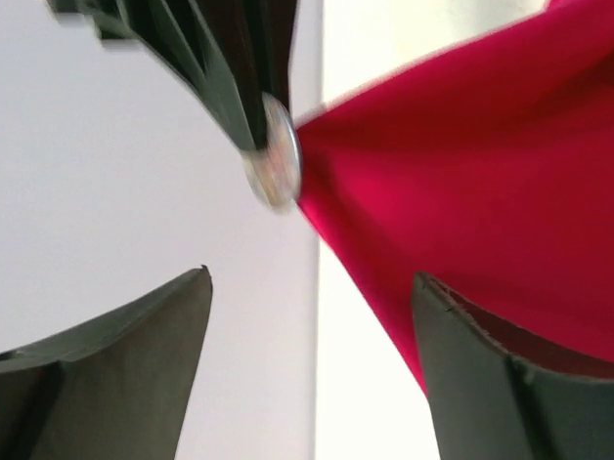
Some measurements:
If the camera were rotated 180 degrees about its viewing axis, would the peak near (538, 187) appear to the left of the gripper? yes
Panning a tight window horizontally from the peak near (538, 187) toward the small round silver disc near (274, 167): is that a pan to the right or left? left
